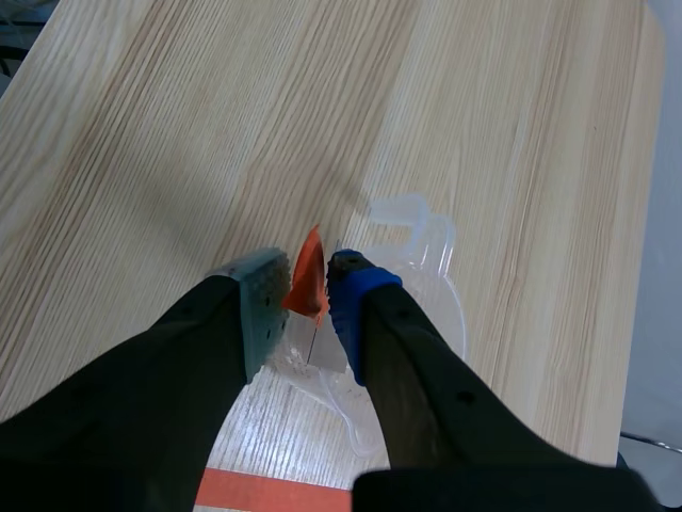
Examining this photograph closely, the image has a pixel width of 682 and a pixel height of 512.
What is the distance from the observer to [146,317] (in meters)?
0.228

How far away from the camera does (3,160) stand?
201mm

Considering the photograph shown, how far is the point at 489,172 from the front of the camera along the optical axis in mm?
375

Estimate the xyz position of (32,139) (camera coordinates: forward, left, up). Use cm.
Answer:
(20.7, 15.9, 5.8)

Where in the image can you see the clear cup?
(426, 267)

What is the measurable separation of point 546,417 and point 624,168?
12.41 inches

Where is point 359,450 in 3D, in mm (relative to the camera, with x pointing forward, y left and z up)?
(289, -8, -137)

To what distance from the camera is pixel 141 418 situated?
58 mm

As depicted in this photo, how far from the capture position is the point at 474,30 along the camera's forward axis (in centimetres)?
38.0

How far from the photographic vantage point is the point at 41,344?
0.203 meters

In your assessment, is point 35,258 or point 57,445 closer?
point 57,445

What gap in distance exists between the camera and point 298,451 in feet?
0.875

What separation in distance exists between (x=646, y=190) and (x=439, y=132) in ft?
1.142

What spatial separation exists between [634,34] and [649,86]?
70 millimetres

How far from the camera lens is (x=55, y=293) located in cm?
20.8

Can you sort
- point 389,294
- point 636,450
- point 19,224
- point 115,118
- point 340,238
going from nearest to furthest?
point 389,294 → point 19,224 → point 115,118 → point 340,238 → point 636,450

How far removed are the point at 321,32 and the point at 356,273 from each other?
25.4 cm

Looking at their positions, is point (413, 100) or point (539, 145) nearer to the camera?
point (413, 100)
